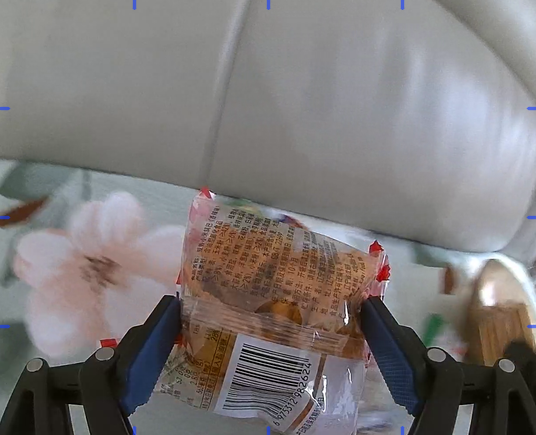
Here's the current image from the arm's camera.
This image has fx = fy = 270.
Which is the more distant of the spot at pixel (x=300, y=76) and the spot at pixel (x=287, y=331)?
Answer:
That's the spot at pixel (x=300, y=76).
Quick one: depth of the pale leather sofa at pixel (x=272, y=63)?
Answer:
About 0.211 m.
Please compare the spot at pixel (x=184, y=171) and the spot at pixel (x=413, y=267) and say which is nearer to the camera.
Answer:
The spot at pixel (x=184, y=171) sits closer.
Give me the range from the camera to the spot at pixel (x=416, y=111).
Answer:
The spot at pixel (x=416, y=111) sits about 0.243 m away.
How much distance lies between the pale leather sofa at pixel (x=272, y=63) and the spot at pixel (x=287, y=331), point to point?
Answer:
It's about 0.211 m.
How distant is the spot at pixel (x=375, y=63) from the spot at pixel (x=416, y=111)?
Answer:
Straight line: 0.072 m.
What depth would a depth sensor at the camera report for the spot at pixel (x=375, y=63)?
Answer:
Roughly 0.211 m.
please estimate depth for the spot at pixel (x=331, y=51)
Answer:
About 0.204 m from the camera.
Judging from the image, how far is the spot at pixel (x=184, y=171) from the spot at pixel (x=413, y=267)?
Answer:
It comes to 0.333 m.
